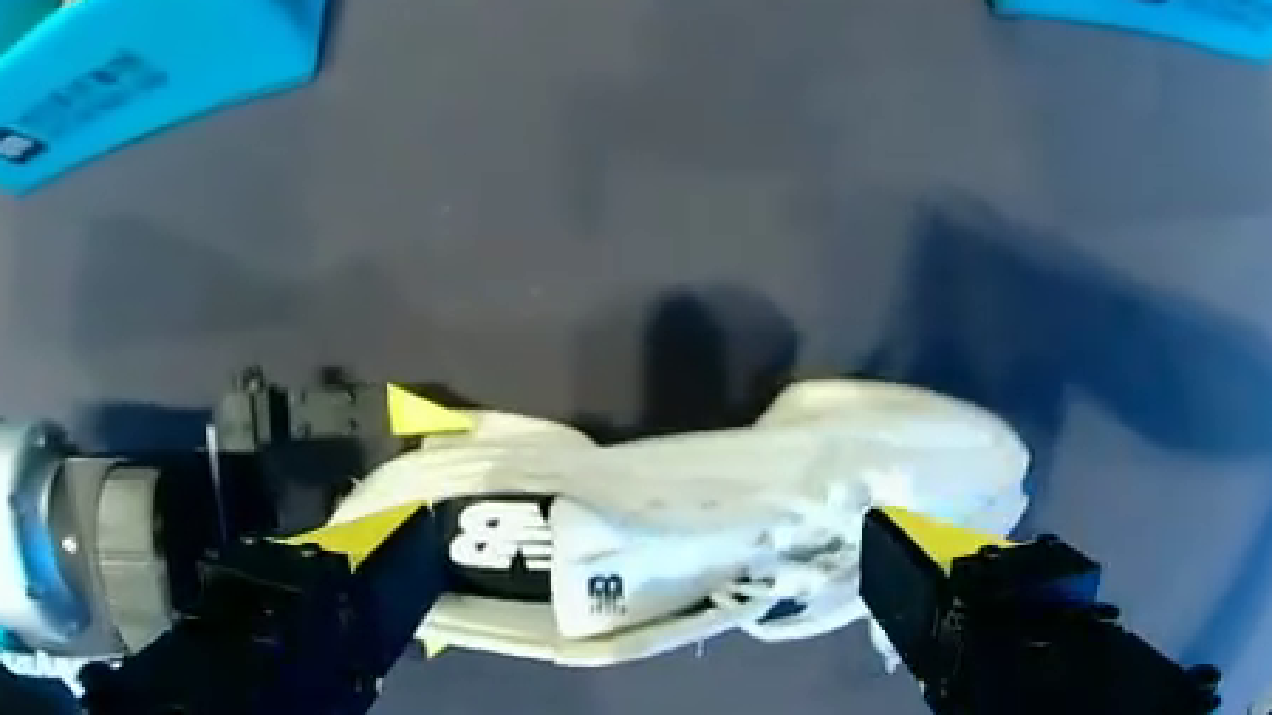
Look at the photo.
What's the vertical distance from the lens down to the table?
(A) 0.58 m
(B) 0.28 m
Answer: B
